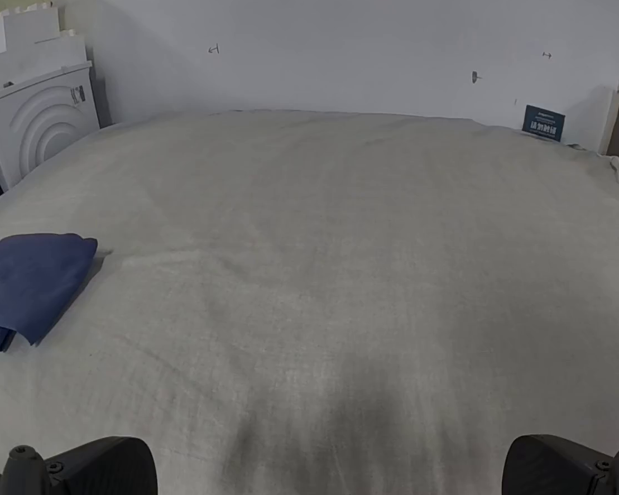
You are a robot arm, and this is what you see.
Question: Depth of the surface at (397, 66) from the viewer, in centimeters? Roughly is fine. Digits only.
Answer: 99

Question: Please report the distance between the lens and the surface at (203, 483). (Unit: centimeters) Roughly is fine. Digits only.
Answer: 15

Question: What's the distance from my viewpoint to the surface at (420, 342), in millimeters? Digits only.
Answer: 238

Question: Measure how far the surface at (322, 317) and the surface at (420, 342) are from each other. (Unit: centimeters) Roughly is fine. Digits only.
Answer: 8

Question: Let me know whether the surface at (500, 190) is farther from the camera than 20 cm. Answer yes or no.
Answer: yes

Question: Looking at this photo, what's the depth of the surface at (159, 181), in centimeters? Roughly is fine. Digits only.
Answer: 53

